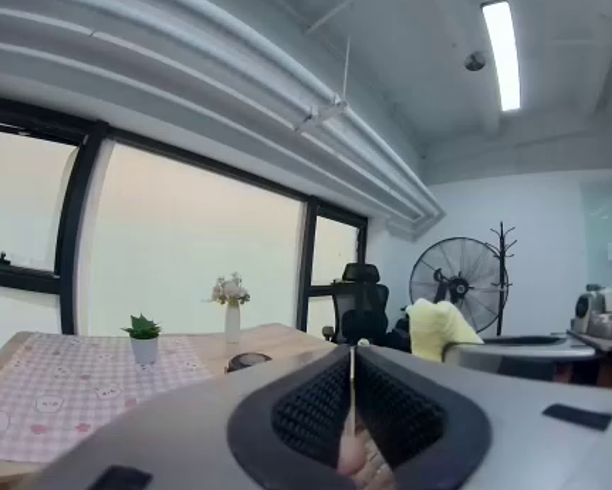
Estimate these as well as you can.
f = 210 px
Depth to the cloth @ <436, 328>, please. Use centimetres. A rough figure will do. roughly 13 cm
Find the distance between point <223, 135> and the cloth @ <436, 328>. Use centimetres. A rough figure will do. roughly 142 cm
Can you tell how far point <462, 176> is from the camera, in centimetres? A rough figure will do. roughly 258 cm
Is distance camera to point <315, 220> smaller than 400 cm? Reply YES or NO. YES
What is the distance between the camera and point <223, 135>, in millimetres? roughly 1202 mm
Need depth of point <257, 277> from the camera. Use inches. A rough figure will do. roughly 69 in
